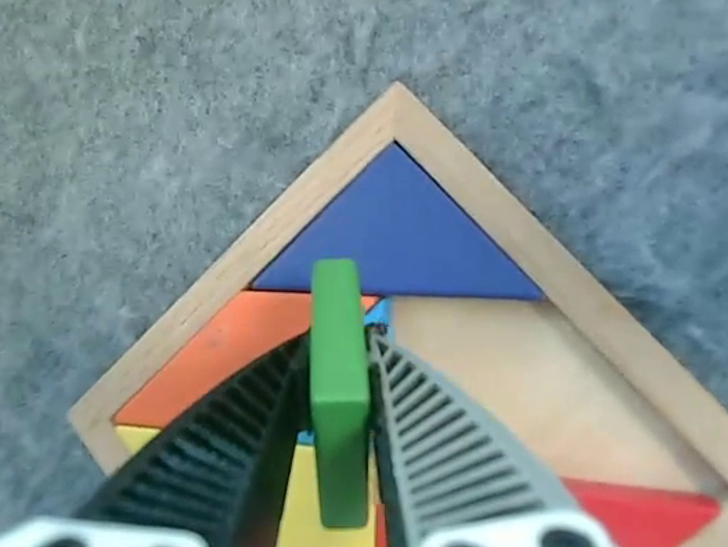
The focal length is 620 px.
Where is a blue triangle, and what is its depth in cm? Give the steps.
Location: (413, 243)
Opposite edges: (397, 293), (402, 148)
Apparent span = √((402 - 397)² + (293 - 148)²) = 145 px
Actual span ≈ 3.3 cm
Distance from the camera = focal length × actual span / apparent span = 620 × 3.3 / 145 = 14.1 cm
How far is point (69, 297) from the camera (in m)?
0.177
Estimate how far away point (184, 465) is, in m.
0.091
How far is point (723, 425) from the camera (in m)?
0.124
